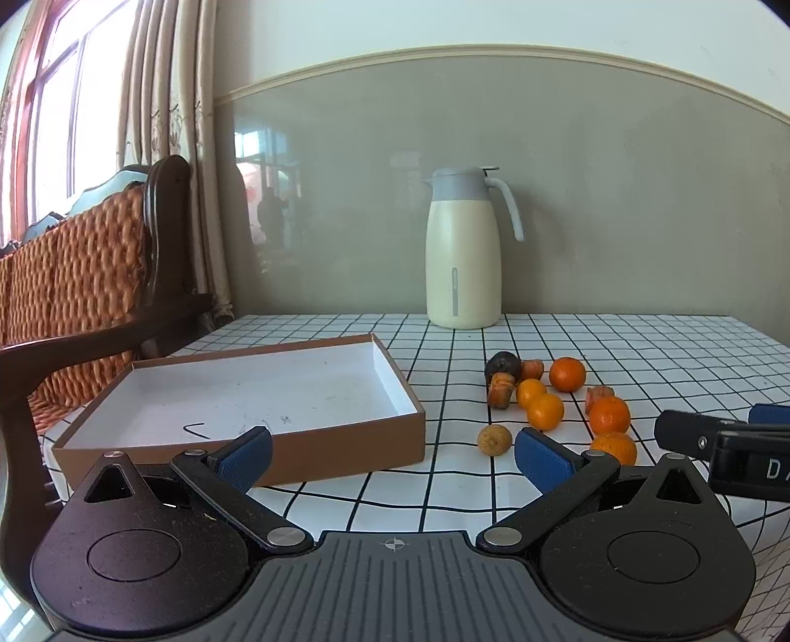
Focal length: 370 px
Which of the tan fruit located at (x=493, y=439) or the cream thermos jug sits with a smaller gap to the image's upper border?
The cream thermos jug
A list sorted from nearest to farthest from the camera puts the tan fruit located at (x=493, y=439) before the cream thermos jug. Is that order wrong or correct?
Correct
